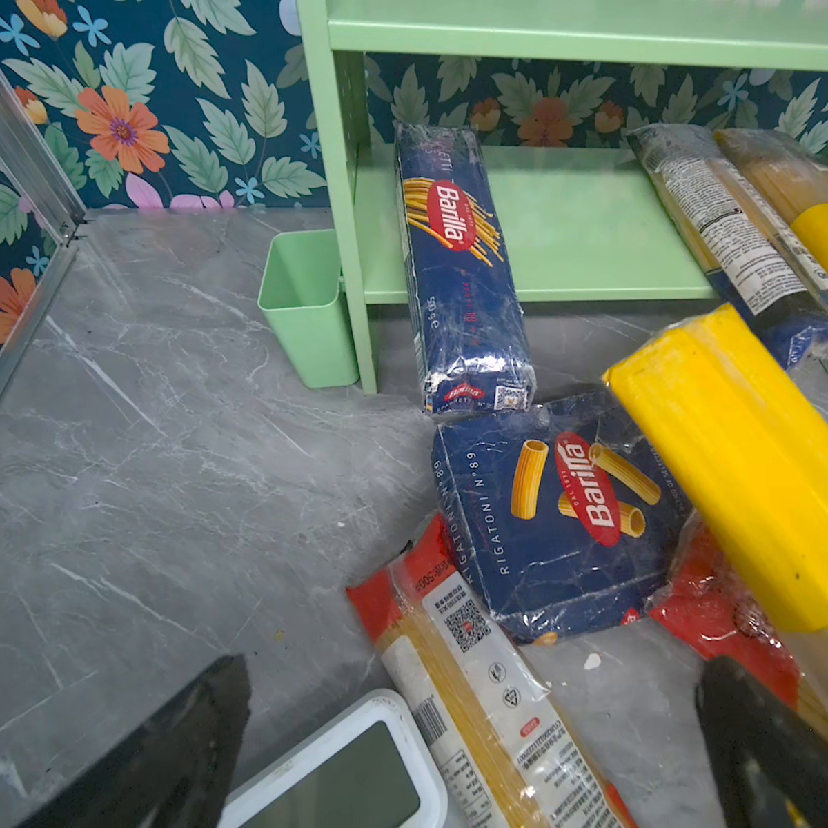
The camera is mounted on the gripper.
(1) Which lateral direction increases the gripper's distance from the rigatoni box located at (557, 517)?
Solution: left
(2) Gripper should approach the red-ended bag located at (486, 704). Up or down in the image?
Solution: down
(3) Up or down in the image: which way must the red-ended bag located at (486, 704) move to reach the long Barilla spaghetti box located at (461, 267)?
Solution: up
